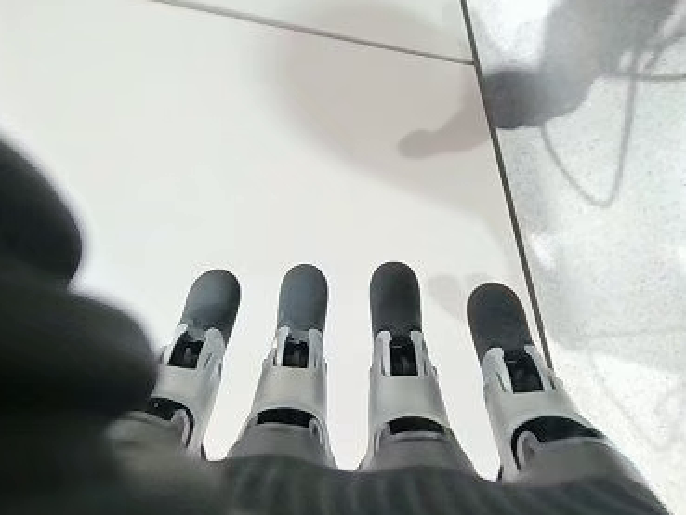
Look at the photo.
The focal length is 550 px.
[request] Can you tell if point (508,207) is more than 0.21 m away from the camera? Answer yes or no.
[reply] Yes.
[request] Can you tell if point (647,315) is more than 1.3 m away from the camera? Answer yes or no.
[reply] No.
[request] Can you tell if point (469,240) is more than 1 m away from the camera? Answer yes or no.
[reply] No.
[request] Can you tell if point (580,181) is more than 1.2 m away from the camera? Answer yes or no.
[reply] No.
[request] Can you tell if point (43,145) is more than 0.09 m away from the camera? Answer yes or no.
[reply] Yes.
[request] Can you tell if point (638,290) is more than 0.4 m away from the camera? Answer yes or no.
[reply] Yes.
